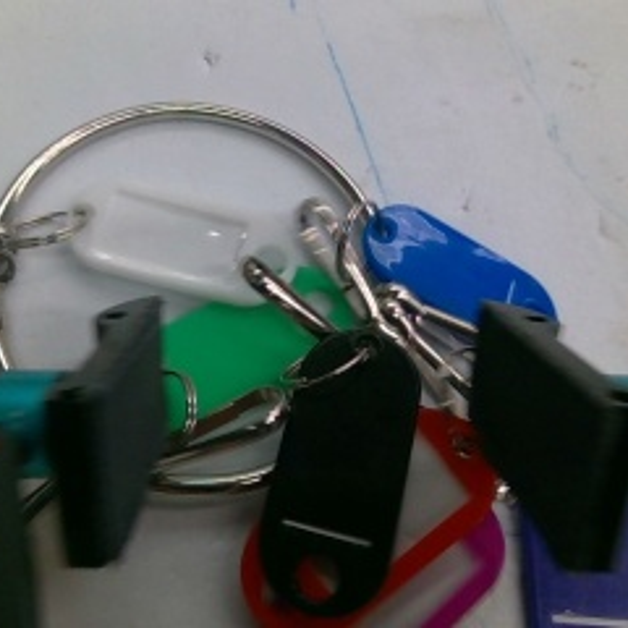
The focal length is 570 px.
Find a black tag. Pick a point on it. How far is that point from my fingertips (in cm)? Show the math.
Where the fingertips would meet: at (313, 351), depth ≈ 11.4 cm
Black tag: at (338, 459), depth ≈ 9.4 cm
Ahead = object depth − fingertip depth = 9.4 − 11.4 = -2.0 cm
Right of the fingertips ≈ 0.3 cm
Down from the fingertips ≈ 1.7 cm
Straight-line distance = √(ahead² + right² + down²) = √((-2.0)² + 0.3² + 1.7²) = 2.6 cm
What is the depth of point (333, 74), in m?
0.15
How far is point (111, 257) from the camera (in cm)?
11.7
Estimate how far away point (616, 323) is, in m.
0.13
